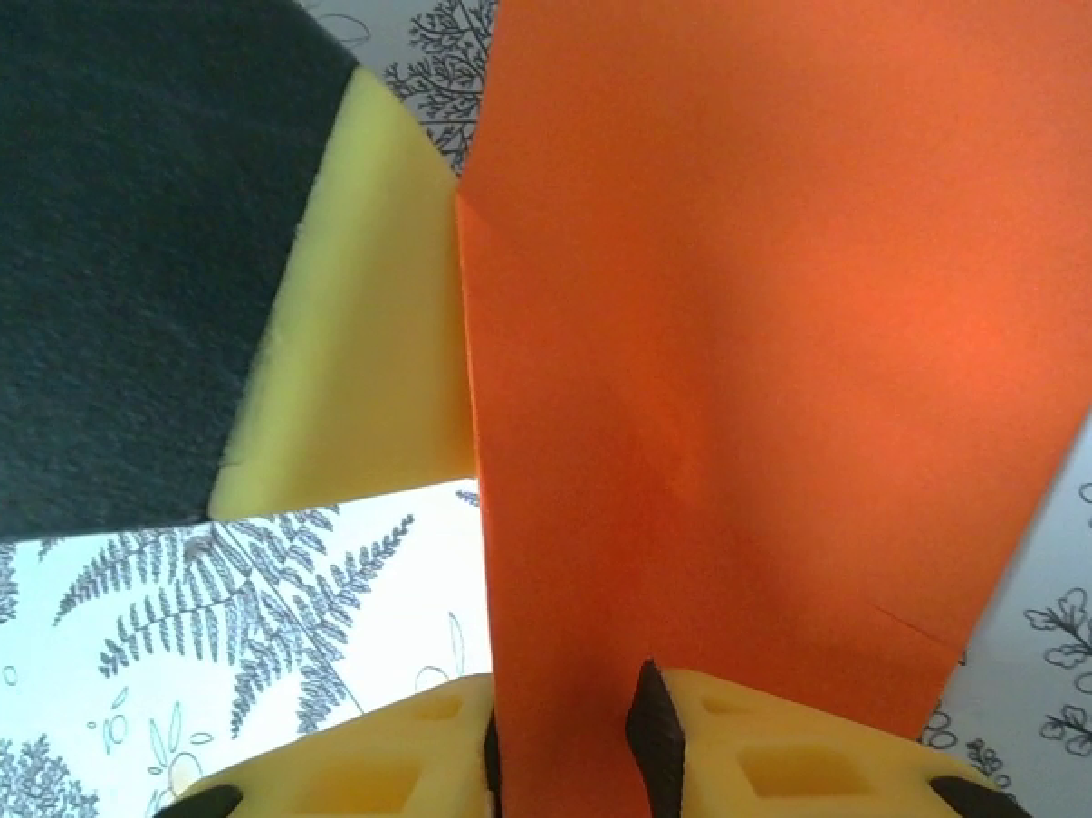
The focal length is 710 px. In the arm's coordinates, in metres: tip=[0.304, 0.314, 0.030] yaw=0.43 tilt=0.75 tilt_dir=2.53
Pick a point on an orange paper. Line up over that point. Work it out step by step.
Orange paper: pixel (806, 254)
Spot straight below the gripper: (581, 702)
Gap right in the image ≈ 0.032 m
Gap up in the image ≈ 0.061 m
Image right, in the arm's axes = (cos(yaw), sin(yaw)) = (cos(0.43), sin(0.43)) = (0.909, 0.417)
Image up, in the arm's axes = (-sin(yaw), cos(yaw)) = (-0.417, 0.909)
Move = gap right × image right + gap up × image up = 0.032 × (0.909, 0.417) + 0.061 × (-0.417, 0.909) = (0.004, 0.069) m
Goal = tip + move = (0.304, 0.314) + (0.004, 0.069) = (0.308, 0.383) m
Distance to move = √(0.004² + 0.069²) = 0.069 m
Already lined up (within 0.02 m)? 0.069 ≥ 0.02, so no
